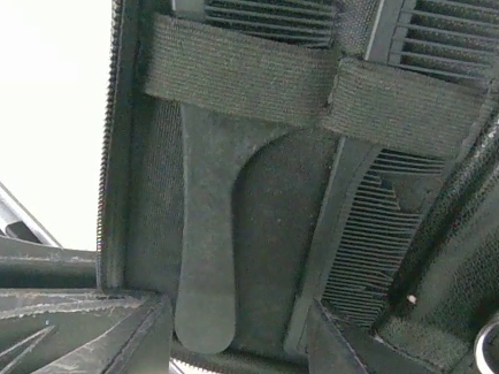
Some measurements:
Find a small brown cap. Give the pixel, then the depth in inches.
I don't see the small brown cap anywhere in the frame.
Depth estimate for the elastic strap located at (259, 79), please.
The depth at the elastic strap located at (259, 79) is 4.9 inches.
